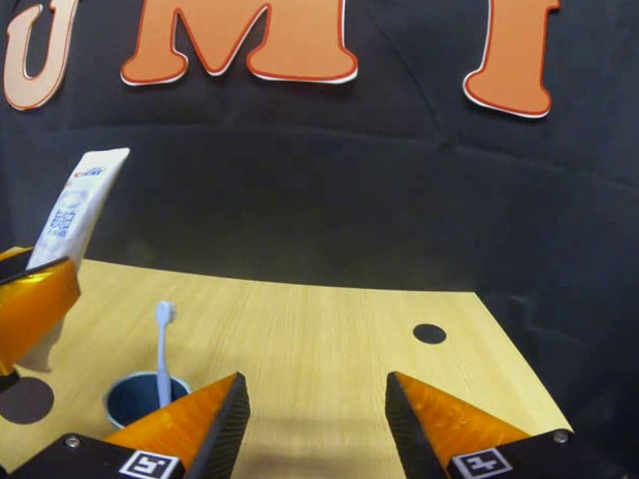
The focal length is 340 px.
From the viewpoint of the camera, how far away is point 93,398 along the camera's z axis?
26.0cm

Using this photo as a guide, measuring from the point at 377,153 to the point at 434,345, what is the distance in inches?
12.46

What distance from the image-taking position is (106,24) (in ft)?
1.121

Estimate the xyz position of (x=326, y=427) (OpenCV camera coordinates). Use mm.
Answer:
(9, 212, 280)

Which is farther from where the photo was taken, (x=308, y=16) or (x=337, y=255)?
(x=337, y=255)

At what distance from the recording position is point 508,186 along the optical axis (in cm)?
45.7

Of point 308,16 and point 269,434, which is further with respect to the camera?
point 308,16

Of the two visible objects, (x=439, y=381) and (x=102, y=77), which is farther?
(x=102, y=77)

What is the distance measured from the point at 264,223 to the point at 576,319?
65.9 cm

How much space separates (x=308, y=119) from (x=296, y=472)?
18.55 inches

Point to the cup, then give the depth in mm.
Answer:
(144, 397), 223 mm

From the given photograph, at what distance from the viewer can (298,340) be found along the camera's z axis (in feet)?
1.380

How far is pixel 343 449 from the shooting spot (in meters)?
0.253

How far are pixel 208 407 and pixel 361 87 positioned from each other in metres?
0.438

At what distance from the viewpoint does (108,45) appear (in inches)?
14.27

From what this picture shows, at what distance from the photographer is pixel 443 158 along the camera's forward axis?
447mm

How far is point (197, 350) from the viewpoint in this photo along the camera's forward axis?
1.237ft

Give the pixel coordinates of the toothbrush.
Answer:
(162, 352)

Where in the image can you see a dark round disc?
(25, 400)

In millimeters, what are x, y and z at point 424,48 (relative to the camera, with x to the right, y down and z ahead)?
(146, -296, 364)
